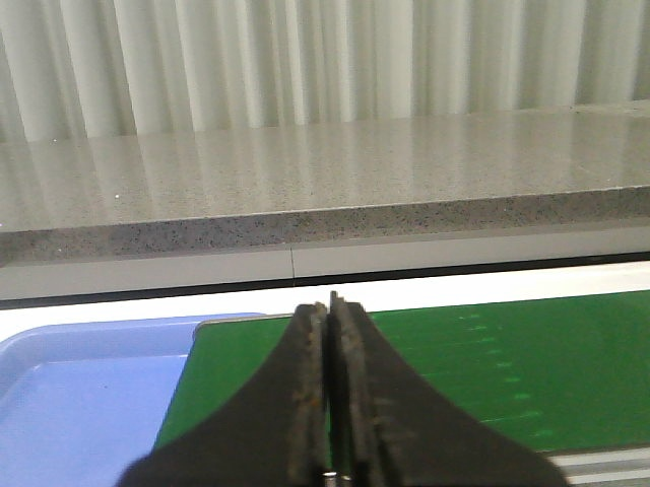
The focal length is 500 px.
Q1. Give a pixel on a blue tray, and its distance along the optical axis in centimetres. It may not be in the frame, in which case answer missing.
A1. (71, 396), 43.0 cm

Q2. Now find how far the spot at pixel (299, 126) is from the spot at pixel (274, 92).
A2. around 9.1 cm

